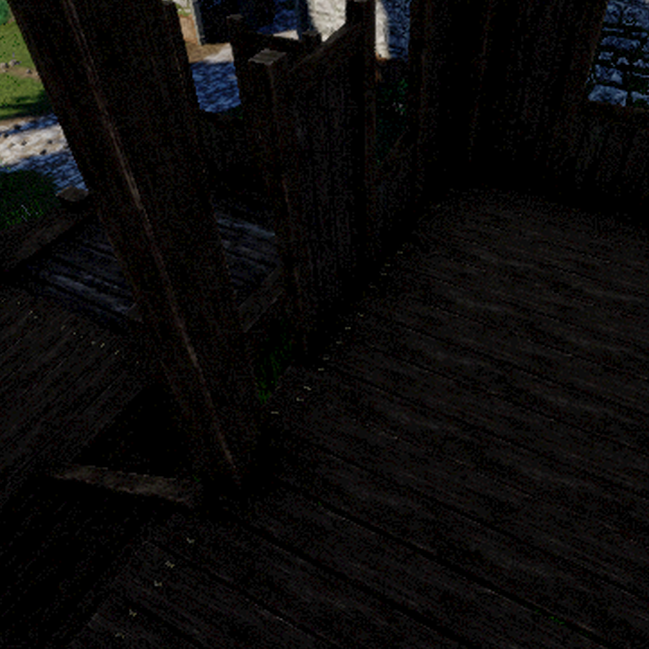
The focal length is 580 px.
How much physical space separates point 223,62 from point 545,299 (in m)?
22.0

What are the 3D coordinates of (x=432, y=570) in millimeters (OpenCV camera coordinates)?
(629, 1409, 3230)

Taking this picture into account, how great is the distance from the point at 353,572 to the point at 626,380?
2.40m

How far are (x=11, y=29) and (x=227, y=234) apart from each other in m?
25.2

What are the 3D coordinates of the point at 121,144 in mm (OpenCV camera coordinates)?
(-621, -558, 1867)

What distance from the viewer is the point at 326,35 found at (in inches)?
835

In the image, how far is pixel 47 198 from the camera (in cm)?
1684

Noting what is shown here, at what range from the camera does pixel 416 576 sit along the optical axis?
3220mm

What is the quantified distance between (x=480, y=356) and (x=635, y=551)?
5.38 feet

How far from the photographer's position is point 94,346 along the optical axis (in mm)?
6153

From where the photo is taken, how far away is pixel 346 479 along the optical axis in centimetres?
367

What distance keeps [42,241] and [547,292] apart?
6.01 metres

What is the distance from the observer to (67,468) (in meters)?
4.92

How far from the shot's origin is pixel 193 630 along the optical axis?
3.14 m

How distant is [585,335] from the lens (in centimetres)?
433

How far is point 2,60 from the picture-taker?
24080 millimetres

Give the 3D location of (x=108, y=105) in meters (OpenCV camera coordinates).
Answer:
(-0.63, -0.65, 1.77)
